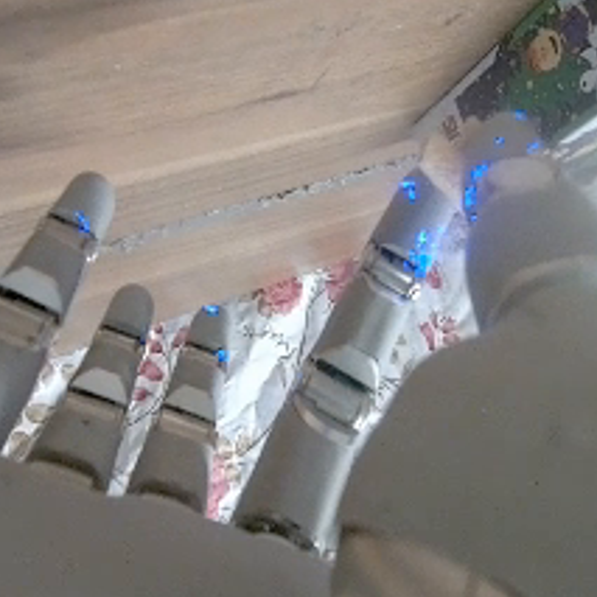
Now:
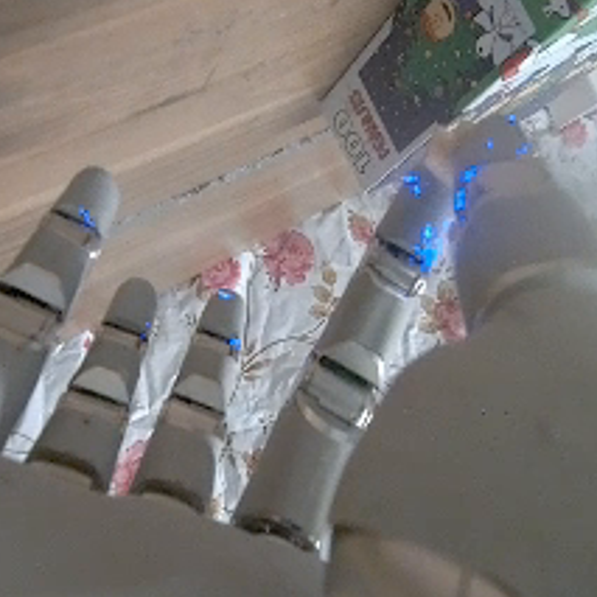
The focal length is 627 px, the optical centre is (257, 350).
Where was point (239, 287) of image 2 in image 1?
[299, 308]
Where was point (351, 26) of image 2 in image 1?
[458, 50]
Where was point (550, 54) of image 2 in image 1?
out of view
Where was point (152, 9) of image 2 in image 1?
out of view
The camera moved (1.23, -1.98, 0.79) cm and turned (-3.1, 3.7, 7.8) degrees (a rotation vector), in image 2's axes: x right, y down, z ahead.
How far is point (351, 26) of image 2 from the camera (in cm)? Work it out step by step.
Match in image 1: (458, 50)
Lens distortion: small, but non-square pixels can throw off triangulation
Depth ≈ 26.6 cm
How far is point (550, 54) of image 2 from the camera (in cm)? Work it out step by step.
Match in image 1: out of view, so can't triangulate
Depth ≈ 25.4 cm
